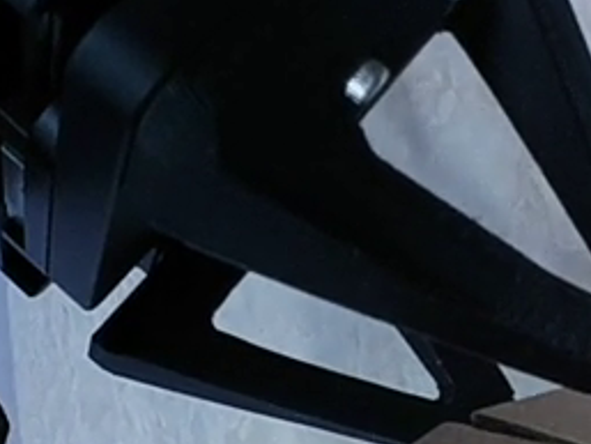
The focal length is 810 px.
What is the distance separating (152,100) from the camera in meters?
0.076

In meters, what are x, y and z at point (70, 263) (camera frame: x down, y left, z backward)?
(0.006, 0.032, -0.114)

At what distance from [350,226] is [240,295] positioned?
0.299 m

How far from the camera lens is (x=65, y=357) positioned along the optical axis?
0.557 metres

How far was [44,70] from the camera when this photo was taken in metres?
0.086

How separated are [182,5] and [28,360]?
592mm

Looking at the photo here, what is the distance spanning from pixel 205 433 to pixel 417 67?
0.214 meters

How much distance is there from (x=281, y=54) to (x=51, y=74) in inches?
1.03

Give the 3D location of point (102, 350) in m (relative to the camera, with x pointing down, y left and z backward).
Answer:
(0.023, 0.034, -0.142)

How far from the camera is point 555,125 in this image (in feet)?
0.342

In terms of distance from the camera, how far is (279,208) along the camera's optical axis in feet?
0.258

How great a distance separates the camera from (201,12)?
0.078 meters

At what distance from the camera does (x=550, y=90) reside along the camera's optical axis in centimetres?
10.2

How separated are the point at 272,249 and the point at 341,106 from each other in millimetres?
16

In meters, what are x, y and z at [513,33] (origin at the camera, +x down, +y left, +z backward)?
(-0.024, -0.029, -0.102)

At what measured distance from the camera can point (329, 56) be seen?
8.2 centimetres

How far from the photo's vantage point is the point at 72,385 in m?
0.544
